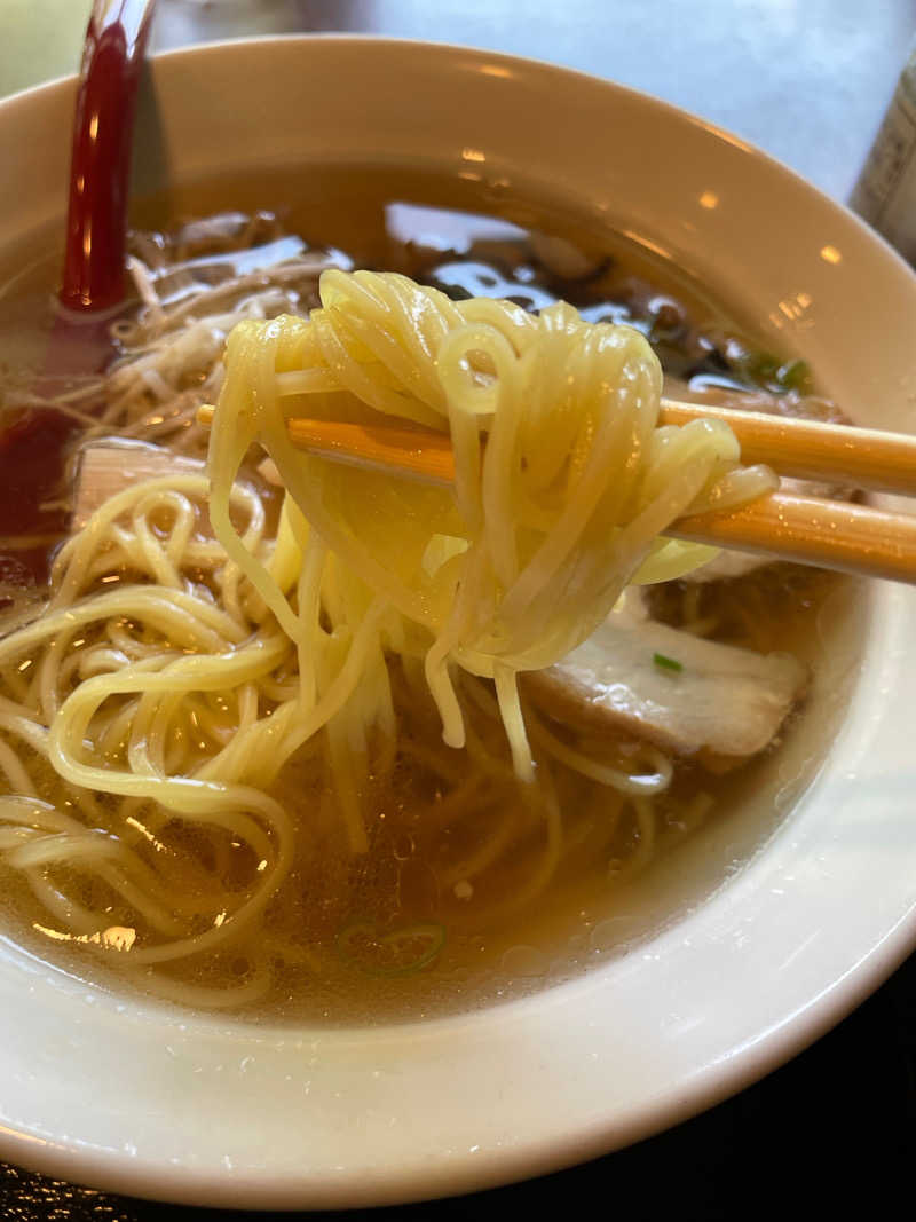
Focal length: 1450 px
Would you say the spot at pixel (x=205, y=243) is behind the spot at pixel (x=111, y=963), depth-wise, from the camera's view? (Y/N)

Y.

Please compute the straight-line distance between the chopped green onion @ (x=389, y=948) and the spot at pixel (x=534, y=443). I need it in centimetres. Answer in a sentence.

The spot at pixel (x=534, y=443) lies at a distance from the chopped green onion @ (x=389, y=948) of about 9.4 centimetres.

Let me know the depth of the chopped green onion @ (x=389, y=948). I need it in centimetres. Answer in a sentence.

The depth of the chopped green onion @ (x=389, y=948) is 25.0 centimetres.

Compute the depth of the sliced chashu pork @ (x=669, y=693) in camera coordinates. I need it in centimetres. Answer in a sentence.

From the viewpoint of this photo, the sliced chashu pork @ (x=669, y=693) is 28.4 centimetres away.

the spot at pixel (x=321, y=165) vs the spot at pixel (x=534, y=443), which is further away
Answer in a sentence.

Between the spot at pixel (x=321, y=165) and the spot at pixel (x=534, y=443), the more distant from the lens is the spot at pixel (x=321, y=165).

